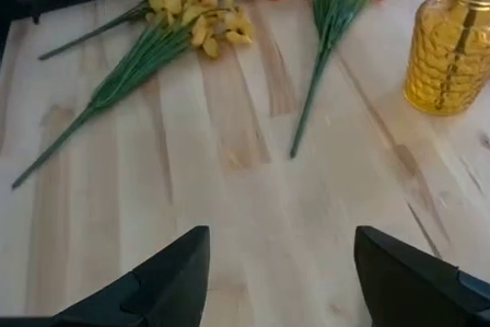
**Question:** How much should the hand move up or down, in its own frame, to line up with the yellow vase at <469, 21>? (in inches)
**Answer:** up: 3.0 in

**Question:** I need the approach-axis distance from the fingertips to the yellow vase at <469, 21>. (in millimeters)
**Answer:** 166 mm

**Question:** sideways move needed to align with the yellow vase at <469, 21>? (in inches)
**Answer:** right: 5.2 in

